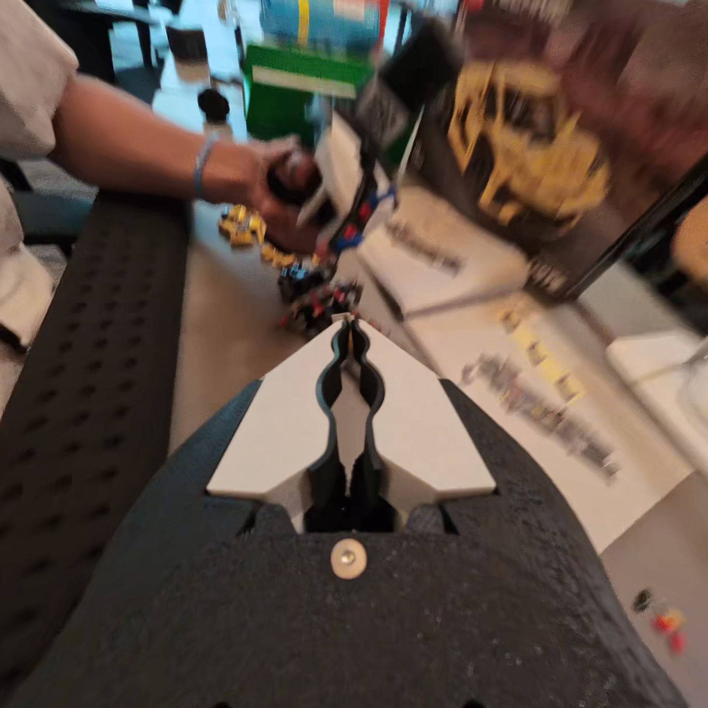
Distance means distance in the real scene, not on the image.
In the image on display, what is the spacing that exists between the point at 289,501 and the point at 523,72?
1.748 ft

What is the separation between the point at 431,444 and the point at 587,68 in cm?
46.4

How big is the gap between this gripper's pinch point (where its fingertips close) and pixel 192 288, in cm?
24.4

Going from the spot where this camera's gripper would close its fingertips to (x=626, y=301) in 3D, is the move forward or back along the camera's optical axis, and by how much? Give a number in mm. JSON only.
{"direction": "forward", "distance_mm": 301}

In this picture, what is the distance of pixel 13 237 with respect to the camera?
11.04 inches

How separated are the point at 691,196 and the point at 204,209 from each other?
5.324 feet

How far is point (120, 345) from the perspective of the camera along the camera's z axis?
242mm

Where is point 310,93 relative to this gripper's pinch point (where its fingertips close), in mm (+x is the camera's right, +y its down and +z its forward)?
(-65, -381, 299)

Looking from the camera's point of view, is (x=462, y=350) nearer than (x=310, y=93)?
Yes

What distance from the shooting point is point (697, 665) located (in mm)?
205

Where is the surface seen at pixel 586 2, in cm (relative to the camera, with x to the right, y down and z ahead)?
(23.7, -35.8, 30.3)

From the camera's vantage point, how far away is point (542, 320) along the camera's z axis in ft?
1.265

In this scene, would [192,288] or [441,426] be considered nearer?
[441,426]

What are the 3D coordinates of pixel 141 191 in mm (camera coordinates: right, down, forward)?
(-249, -191, 349)

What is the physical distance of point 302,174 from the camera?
0.201 meters

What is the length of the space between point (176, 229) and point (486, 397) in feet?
1.267

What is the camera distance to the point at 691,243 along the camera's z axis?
294 millimetres

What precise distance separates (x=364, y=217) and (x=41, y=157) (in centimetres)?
37.9

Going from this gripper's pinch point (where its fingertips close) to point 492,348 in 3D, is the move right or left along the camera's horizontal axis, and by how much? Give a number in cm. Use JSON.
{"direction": "right", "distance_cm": 16.0}

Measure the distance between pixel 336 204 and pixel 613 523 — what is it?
331 mm

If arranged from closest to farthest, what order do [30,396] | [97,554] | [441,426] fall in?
[441,426]
[97,554]
[30,396]

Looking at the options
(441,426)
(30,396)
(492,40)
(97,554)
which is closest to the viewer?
(441,426)

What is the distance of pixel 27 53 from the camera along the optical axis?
26.4 cm

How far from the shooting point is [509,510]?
60 mm

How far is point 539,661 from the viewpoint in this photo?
0.039 metres

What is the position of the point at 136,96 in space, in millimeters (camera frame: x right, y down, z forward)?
(-764, -904, 1042)
